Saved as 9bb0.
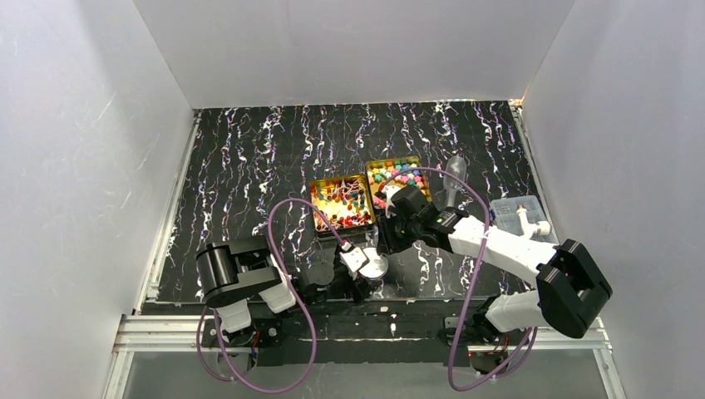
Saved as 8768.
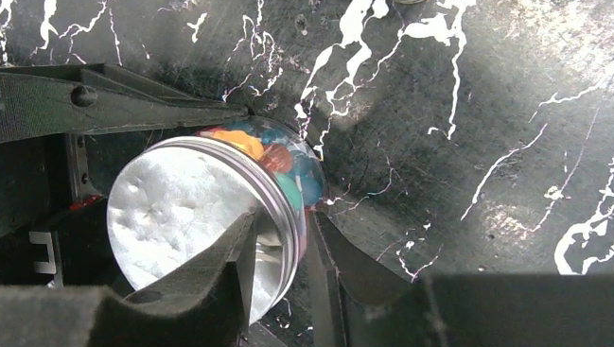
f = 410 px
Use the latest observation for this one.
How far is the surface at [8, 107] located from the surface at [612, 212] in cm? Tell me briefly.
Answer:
About 22.9 cm.
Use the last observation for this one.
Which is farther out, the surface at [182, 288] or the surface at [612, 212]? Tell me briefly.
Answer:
That would be the surface at [612, 212].
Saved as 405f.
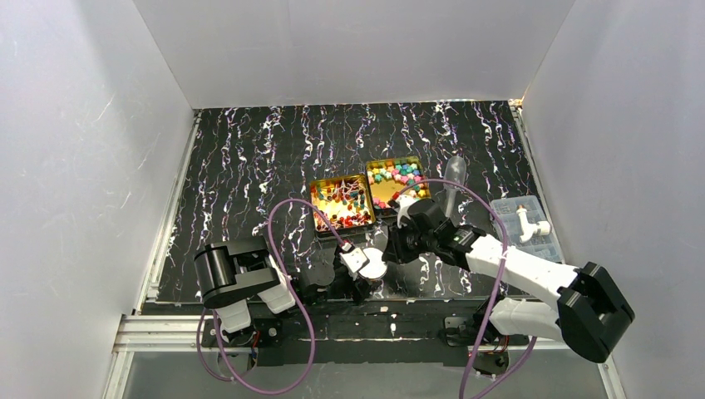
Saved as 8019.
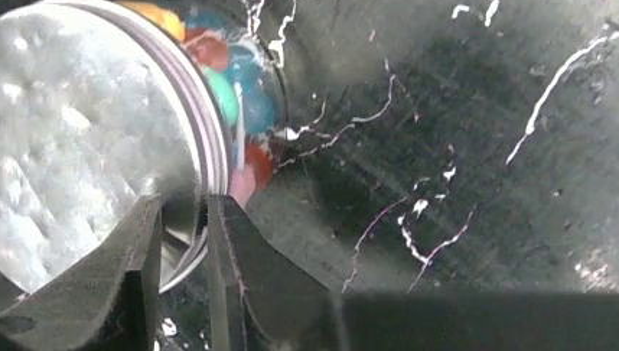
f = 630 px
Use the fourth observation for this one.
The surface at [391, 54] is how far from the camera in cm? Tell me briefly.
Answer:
The camera is 18.9 cm from the surface at [391, 54].
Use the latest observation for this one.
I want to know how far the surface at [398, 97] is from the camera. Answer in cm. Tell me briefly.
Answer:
19.1 cm from the camera.
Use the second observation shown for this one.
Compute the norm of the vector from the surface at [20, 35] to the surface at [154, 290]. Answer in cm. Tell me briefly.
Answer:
I'd say 25.1 cm.
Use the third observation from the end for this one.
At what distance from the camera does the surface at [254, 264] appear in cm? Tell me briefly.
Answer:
Roughly 15.1 cm.
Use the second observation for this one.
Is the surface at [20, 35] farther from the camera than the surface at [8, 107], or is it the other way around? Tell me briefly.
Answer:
It's the surface at [20, 35].
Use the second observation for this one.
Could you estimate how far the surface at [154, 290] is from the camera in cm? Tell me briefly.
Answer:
Maybe 7.7 cm.
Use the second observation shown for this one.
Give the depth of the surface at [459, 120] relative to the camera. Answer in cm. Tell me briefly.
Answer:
About 18.1 cm.
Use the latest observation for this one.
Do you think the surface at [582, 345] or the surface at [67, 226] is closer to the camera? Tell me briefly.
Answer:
The surface at [582, 345].
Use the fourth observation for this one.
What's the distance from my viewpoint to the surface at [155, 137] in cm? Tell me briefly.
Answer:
Roughly 14.2 cm.
